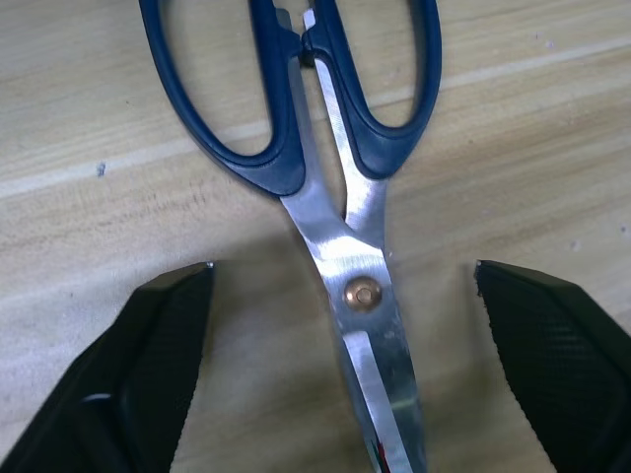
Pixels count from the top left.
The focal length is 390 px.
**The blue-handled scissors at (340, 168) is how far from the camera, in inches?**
Approximately 4.4 in.

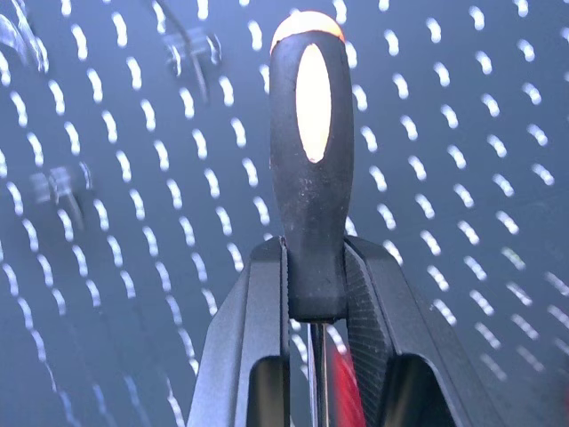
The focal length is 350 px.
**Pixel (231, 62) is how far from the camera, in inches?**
Approximately 6.9 in.

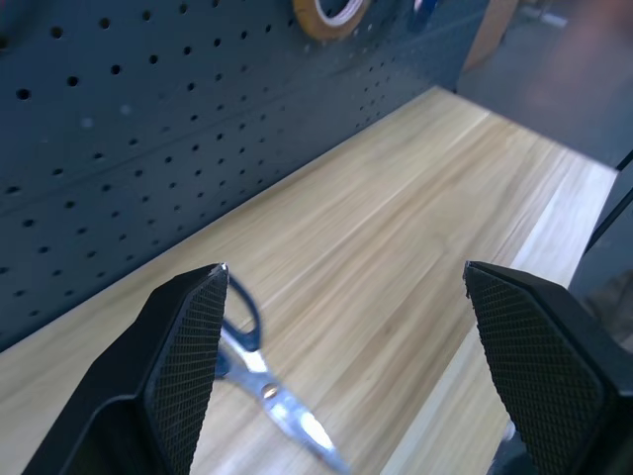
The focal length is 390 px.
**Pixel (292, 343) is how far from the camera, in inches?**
Approximately 11.6 in.

